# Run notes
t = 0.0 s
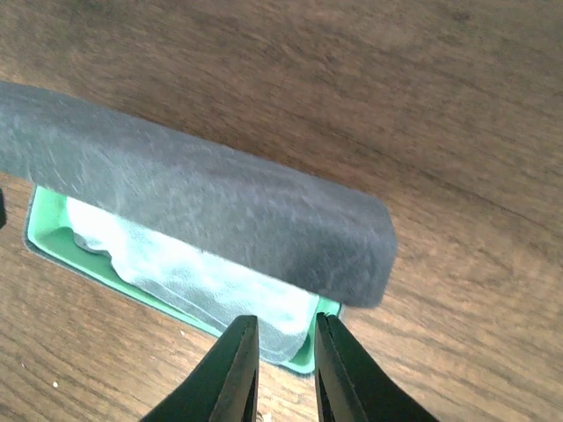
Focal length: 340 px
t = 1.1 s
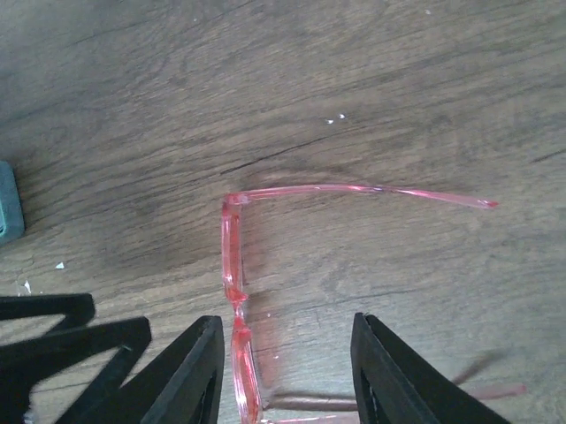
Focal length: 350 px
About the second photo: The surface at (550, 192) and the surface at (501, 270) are 51 millimetres apart.
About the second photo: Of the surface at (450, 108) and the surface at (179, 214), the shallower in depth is the surface at (450, 108).
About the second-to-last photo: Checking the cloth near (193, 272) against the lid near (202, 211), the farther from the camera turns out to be the cloth.
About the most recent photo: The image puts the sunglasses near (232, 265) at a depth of 236 millimetres.
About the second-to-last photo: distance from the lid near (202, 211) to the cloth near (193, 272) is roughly 93 millimetres
